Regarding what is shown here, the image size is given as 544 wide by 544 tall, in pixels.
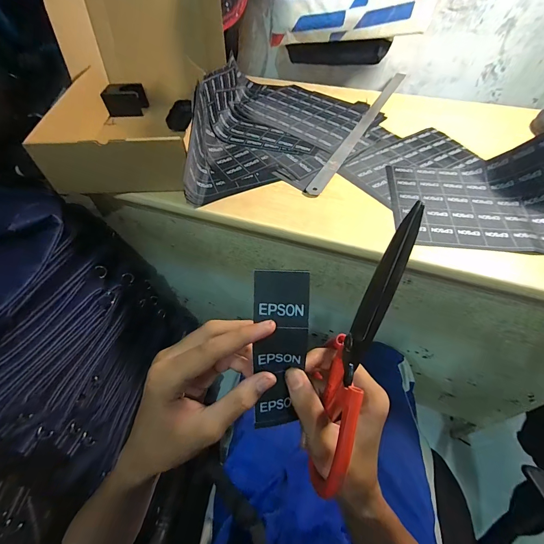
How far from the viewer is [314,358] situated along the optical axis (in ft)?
0.754

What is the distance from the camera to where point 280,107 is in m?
0.739

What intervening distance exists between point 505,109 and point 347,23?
422 millimetres

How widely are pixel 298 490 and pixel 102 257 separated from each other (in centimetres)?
56.3

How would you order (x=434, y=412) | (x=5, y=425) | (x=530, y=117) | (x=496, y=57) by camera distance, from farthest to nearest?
(x=434, y=412)
(x=496, y=57)
(x=530, y=117)
(x=5, y=425)

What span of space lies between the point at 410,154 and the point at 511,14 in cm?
52.5

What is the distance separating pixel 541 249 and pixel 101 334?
0.768 metres

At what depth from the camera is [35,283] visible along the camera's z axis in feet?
1.682

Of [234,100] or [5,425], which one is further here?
[234,100]

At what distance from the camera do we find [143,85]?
73.0 centimetres

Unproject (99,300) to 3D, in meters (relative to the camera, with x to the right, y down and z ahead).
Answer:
(-0.335, 0.055, 0.582)

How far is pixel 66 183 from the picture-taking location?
2.072 ft

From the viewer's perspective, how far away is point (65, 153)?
0.593 metres

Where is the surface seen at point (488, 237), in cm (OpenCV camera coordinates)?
(33.2, -5.3, 46.1)

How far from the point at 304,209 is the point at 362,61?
22.30 inches

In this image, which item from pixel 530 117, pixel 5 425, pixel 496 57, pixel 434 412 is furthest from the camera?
pixel 434 412

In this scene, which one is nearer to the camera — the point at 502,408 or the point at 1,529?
the point at 1,529

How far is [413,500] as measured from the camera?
0.433m

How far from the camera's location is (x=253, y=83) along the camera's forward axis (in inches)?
32.95

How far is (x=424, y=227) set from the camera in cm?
47.8

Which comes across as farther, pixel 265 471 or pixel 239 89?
pixel 239 89

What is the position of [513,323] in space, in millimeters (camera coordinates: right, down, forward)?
(394, 84, 491)

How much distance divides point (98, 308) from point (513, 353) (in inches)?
30.59
